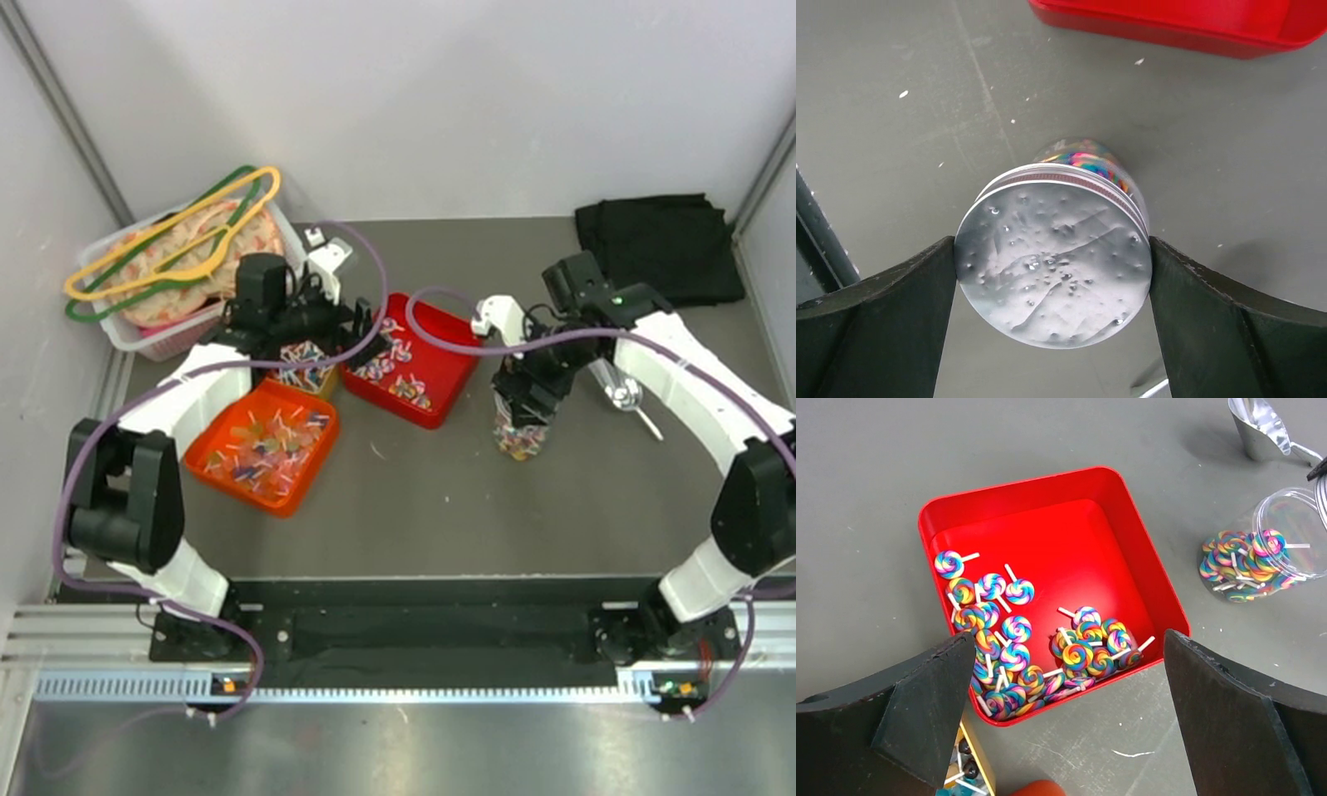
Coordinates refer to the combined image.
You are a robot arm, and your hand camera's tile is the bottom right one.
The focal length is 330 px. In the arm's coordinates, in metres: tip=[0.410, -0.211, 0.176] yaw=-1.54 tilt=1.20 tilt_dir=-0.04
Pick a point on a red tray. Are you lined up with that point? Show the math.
Red tray: pixel (1046, 531)
Spot straight below the gripper: (1041, 670)
Offset right in the picture ≈ 0.001 m
Offset up in the picture ≈ 0.138 m
Picture right, in the arm's axes = (cos(yaw), sin(yaw)) = (cos(-1.54), sin(-1.54)) = (0.031, -1.000)
Picture up, in the arm's axes = (-sin(yaw), cos(yaw)) = (1.000, 0.031)
Move = offset right × picture right + offset up × picture up = 0.001 × (0.031, -1.000) + 0.138 × (1.000, 0.031) = (0.138, 0.003) m
New position = tip + move = (0.410, -0.211) + (0.138, 0.003) = (0.548, -0.208) m
Distance to move = √(0.138² + 0.003²) = 0.138 m
Lined up (within 0.02 m)? 0.138 ≥ 0.02, so no
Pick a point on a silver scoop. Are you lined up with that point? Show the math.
Silver scoop: pixel (1256, 432)
Spot straight below the gripper: (1041, 670)
Offset right in the picture ≈ 0.232 m
Offset up in the picture ≈ 0.262 m
Picture right, in the arm's axes = (cos(yaw), sin(yaw)) = (cos(-1.54), sin(-1.54)) = (0.031, -1.000)
Picture up, in the arm's axes = (-sin(yaw), cos(yaw)) = (1.000, 0.031)
Move = offset right × picture right + offset up × picture up = 0.232 × (0.031, -1.000) + 0.262 × (1.000, 0.031) = (0.269, -0.224) m
New position = tip + move = (0.410, -0.211) + (0.269, -0.224) = (0.679, -0.435) m
Distance to move = √(0.269² + (-0.224)²) = 0.350 m
Lined up (within 0.02 m)? 0.350 ≥ 0.02, so no
